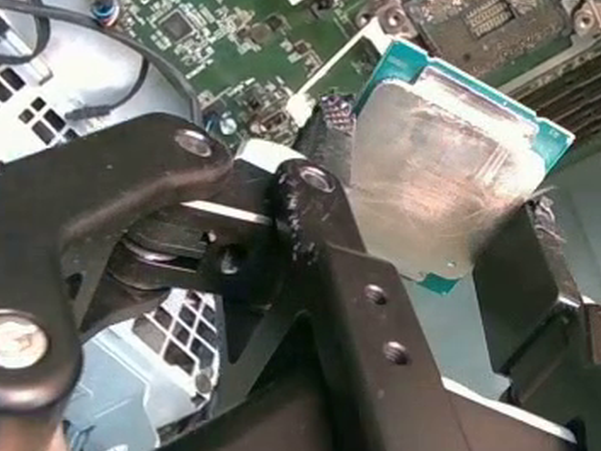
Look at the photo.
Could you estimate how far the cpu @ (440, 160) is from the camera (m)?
0.141 metres
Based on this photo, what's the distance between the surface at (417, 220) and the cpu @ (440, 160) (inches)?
0.6 inches
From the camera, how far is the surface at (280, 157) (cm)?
12.4 centimetres
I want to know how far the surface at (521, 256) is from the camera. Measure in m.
0.138 metres
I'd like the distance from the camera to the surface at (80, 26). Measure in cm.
33.6 centimetres
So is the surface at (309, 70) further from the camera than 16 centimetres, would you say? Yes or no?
yes
